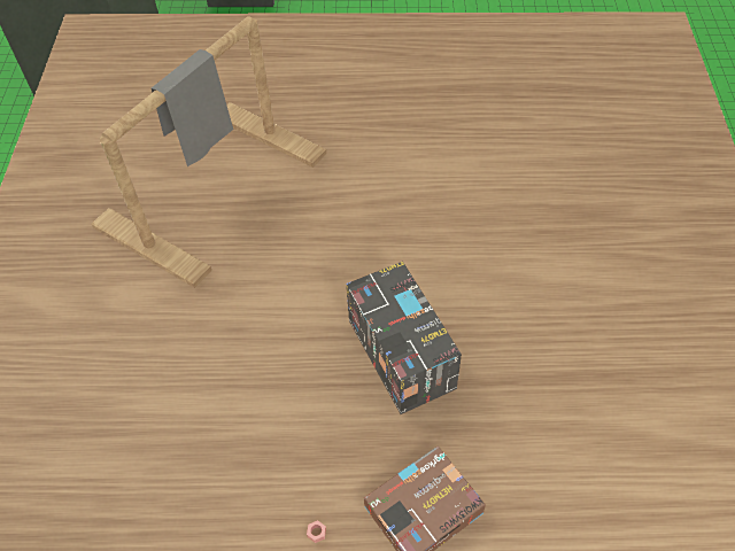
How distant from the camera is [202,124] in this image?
35.10 inches

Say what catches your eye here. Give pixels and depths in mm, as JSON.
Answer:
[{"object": "box", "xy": [424, 504], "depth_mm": 724}]

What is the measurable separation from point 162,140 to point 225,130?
6.19 inches

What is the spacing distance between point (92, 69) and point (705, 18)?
1794 mm

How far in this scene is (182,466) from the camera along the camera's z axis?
2.561ft

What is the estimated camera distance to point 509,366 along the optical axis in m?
0.835

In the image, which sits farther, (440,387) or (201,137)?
(201,137)

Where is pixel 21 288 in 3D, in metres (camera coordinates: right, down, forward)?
(-0.391, 0.015, 0.912)

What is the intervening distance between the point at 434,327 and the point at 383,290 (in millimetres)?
68

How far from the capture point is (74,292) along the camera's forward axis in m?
0.908

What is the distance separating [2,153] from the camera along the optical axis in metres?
1.966

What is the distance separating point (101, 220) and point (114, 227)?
0.020m

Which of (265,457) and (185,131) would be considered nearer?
(265,457)

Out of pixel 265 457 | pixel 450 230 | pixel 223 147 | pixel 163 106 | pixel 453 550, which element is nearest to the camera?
pixel 453 550

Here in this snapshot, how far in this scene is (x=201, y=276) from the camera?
2.968ft

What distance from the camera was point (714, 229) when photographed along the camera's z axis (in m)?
0.937

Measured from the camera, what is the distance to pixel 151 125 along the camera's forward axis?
1064 mm

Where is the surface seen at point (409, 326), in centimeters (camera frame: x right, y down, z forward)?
(4.2, 5.1, 78.1)
